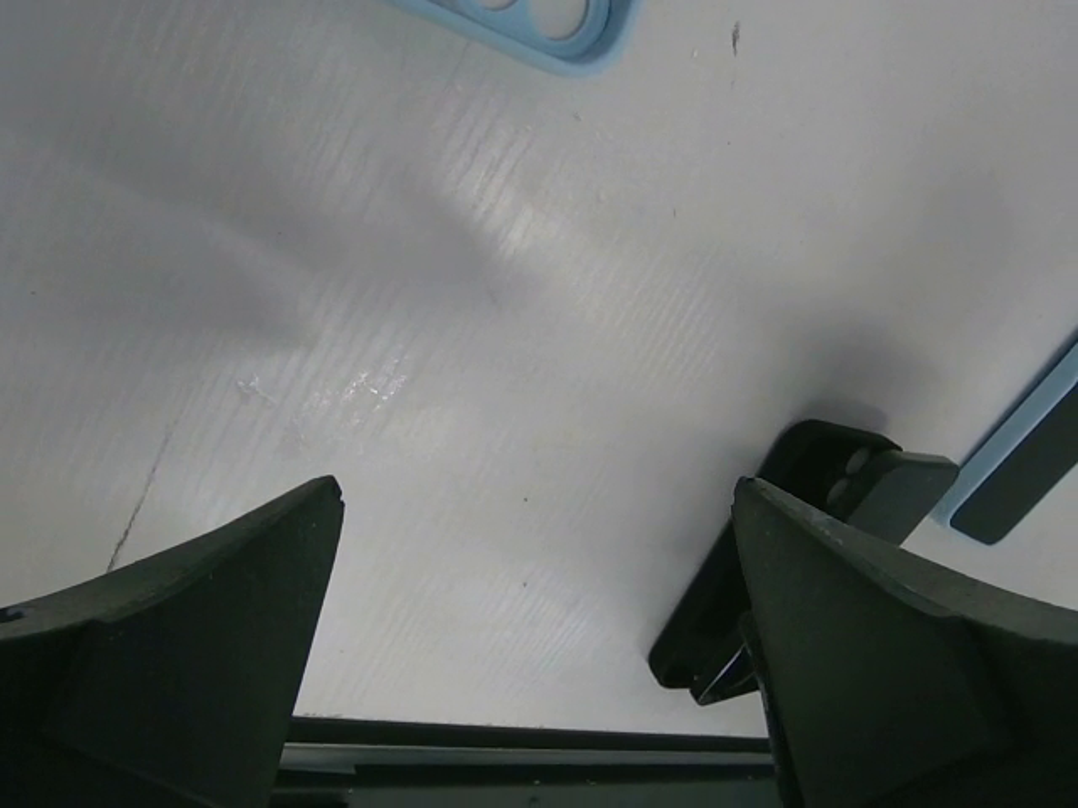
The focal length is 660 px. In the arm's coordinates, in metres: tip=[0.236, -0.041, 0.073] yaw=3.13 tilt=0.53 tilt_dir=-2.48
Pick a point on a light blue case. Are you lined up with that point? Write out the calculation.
Light blue case: pixel (507, 29)
Spot straight below the gripper: (451, 371)
Gap right in the image: about 0.019 m
Gap up in the image: about 0.088 m
Image right, in the arm's axes = (cos(yaw), sin(yaw)) = (cos(3.13), sin(3.13)) = (-1.000, 0.012)
Image up, in the arm's axes = (-sin(yaw), cos(yaw)) = (-0.012, -1.000)
Move = gap right * image right + gap up * image up = 0.019 * (-1.000, 0.012) + 0.088 * (-0.012, -1.000) = (-0.020, -0.088) m
New position = tip + move = (0.236, -0.041) + (-0.020, -0.088) = (0.216, -0.129) m
Distance to move = sqrt((-0.020)^2 + (-0.088)^2) = 0.090 m
Lined up (within 0.02 m)? 0.090 >= 0.02, so no
